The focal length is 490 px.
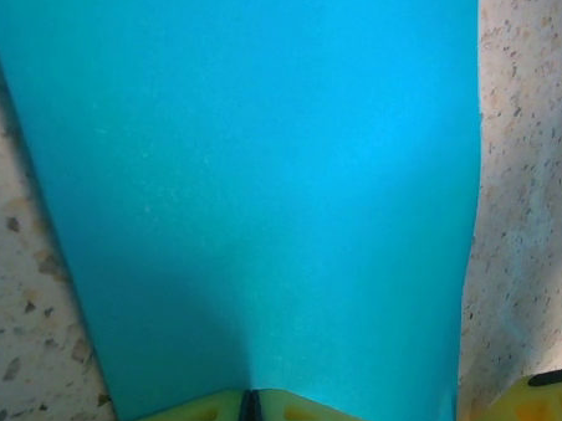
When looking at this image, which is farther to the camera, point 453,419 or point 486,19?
point 453,419

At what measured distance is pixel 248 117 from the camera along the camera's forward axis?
76 mm

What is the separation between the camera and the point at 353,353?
11.0 cm

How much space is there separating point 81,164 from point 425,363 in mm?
109

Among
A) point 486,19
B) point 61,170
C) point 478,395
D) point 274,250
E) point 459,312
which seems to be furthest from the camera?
point 478,395

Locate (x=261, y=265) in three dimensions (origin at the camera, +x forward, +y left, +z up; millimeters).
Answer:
(85, 4, -10)

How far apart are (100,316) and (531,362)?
0.181 m

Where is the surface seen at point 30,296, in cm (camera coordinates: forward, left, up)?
(6.0, 3.3, -1.1)

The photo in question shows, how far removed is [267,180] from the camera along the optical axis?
3.23 inches

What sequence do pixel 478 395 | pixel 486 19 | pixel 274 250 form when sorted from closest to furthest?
1. pixel 274 250
2. pixel 486 19
3. pixel 478 395

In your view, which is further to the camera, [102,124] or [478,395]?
[478,395]

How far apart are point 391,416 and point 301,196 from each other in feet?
0.245

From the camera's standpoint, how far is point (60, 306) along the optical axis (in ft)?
0.207

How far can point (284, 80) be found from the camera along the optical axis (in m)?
0.080

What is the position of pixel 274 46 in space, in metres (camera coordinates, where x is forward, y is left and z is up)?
(0.077, 0.001, 0.025)

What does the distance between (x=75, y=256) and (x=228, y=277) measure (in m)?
0.027

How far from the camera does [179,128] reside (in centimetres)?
6.9

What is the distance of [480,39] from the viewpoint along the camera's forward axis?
11.5cm

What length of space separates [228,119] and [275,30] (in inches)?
0.62

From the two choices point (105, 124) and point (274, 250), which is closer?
point (105, 124)

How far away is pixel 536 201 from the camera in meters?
0.157

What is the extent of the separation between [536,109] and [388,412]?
0.093m

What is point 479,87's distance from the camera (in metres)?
0.120
